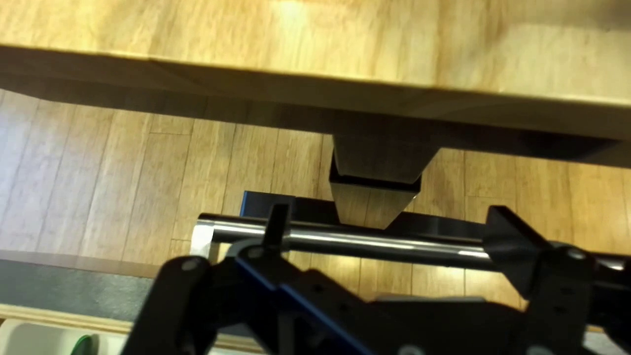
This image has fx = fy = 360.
| the pale wooden bench @ (x=295, y=39) observed depth | 151 millimeters |
| estimated depth of point (x=393, y=199) | 429 millimeters |
| point (x=298, y=210) vs point (x=349, y=160) nearer | point (x=349, y=160) |
| direct distance the pale wooden bench @ (x=295, y=39)–point (x=168, y=333) | 119 millimeters |
| point (x=133, y=40) depth estimate | 159 millimeters |
| point (x=168, y=333) or point (x=438, y=179) farther away | point (x=438, y=179) |
| camera range to point (x=369, y=154) | 296 millimeters |
